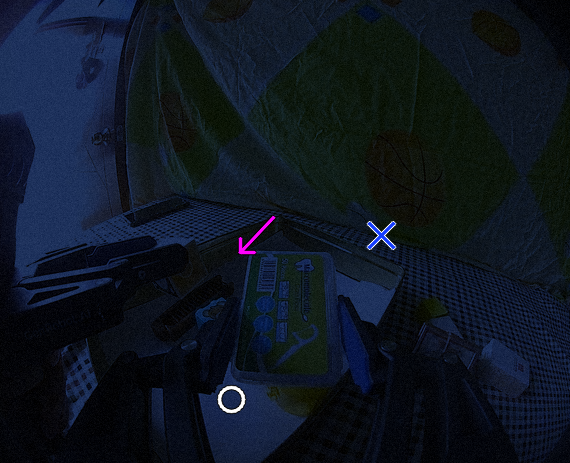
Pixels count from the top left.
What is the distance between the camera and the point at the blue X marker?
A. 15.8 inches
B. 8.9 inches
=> A. 15.8 inches
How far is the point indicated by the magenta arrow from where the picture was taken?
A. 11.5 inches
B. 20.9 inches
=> A. 11.5 inches
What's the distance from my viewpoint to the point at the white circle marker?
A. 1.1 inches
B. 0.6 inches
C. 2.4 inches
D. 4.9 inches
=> D. 4.9 inches
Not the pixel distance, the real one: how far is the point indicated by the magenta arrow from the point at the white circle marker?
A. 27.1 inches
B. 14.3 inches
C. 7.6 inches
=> C. 7.6 inches
